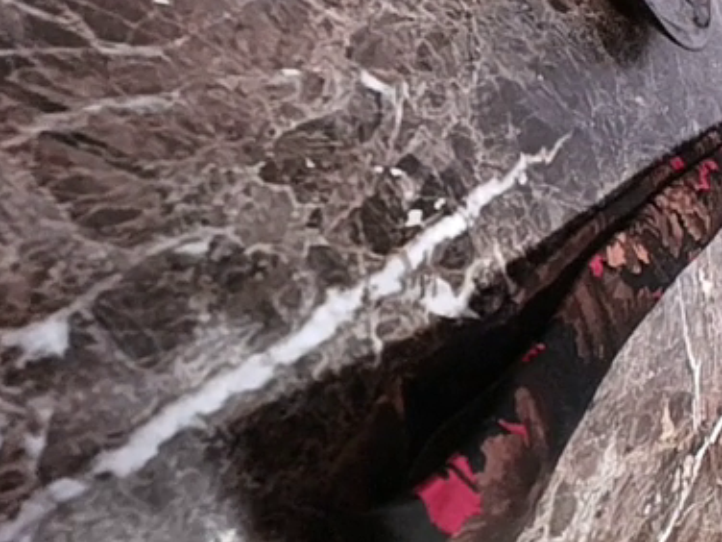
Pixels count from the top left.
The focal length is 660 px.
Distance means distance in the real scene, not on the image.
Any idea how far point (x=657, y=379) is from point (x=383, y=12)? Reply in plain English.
Straight line: 17.6 cm.
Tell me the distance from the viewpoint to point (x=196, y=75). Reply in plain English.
The camera is 12.1 cm from point (x=196, y=75).
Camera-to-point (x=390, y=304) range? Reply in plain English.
Maybe 14.9 cm.
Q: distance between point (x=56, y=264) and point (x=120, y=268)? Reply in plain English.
About 1.1 cm.
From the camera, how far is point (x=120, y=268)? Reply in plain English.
Roughly 10.8 cm.
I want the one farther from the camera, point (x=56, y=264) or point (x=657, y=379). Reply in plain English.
Point (x=657, y=379) is deeper.
